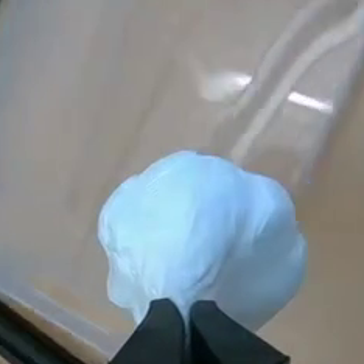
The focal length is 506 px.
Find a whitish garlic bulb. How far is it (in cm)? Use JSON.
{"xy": [204, 248], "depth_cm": 11.8}
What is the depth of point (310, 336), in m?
0.258
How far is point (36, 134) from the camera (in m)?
0.304
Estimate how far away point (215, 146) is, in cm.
26.1
